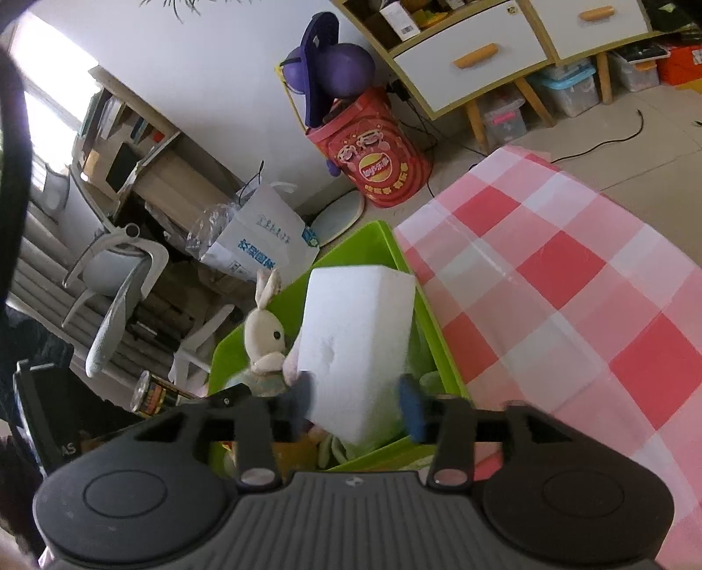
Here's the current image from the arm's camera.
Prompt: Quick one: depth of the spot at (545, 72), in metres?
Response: 0.610m.

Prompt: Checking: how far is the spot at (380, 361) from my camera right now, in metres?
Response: 0.173m.

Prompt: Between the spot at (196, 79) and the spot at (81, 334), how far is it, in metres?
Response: 1.248m.

